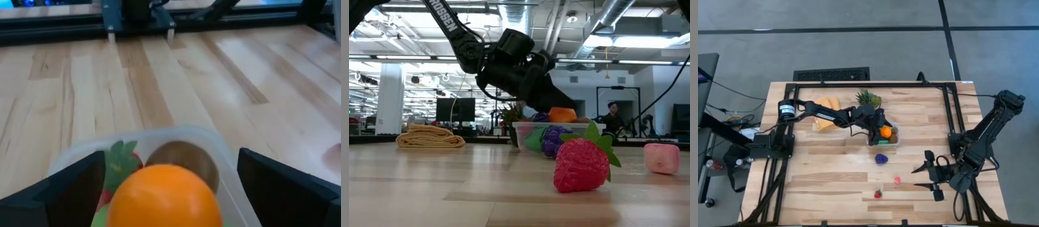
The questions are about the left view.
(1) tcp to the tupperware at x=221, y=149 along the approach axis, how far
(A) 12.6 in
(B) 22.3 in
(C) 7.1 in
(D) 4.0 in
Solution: D
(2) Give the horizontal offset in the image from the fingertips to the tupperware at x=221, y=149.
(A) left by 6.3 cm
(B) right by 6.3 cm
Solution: B
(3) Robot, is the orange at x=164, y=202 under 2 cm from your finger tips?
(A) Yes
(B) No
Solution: B
